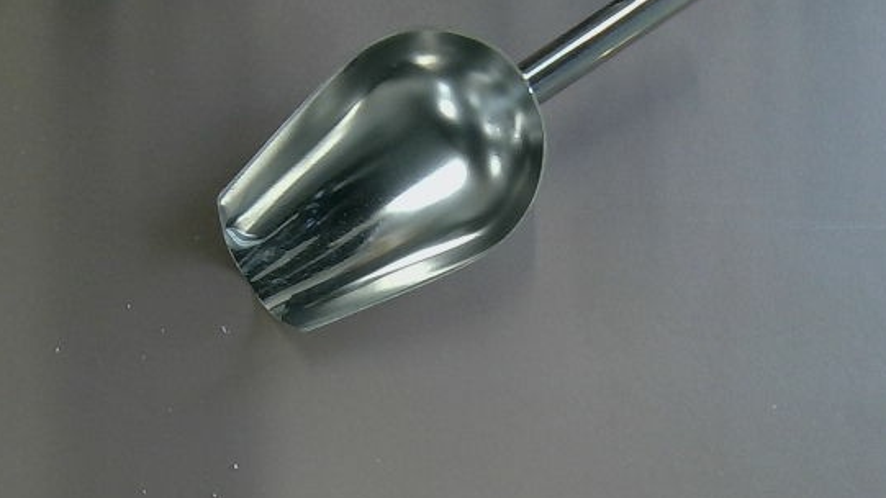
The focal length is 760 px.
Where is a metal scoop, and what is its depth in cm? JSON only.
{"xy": [405, 169], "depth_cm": 32.2}
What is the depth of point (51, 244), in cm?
34.2
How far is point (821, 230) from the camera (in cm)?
35.5
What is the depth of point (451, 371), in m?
0.350
